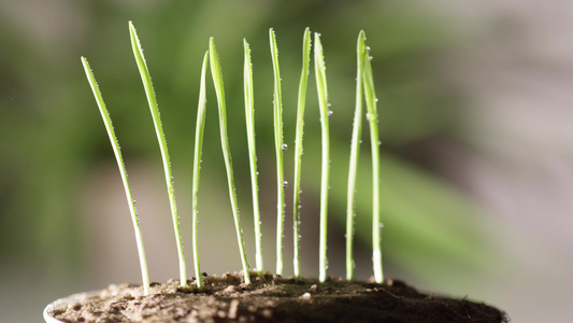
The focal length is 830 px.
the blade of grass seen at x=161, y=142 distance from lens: 22.7 cm
